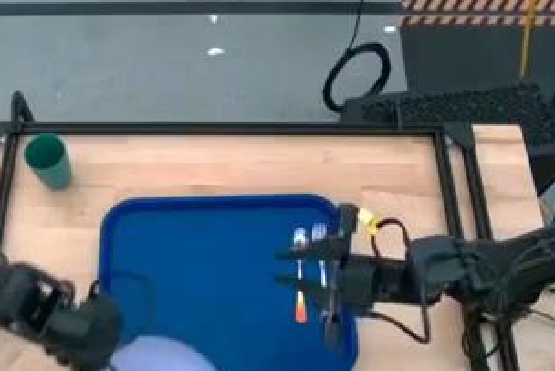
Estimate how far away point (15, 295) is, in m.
0.677
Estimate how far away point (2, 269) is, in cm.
68.2
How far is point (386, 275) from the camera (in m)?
0.706
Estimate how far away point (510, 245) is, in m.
0.714
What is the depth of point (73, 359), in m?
0.803
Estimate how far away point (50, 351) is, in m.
0.770
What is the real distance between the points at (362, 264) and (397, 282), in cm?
7.7
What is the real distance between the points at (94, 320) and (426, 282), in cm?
39.2
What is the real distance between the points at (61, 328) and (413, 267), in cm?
41.9
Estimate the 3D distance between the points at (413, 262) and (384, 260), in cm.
5.0
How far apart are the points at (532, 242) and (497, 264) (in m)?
0.048
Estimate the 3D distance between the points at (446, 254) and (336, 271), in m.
0.141
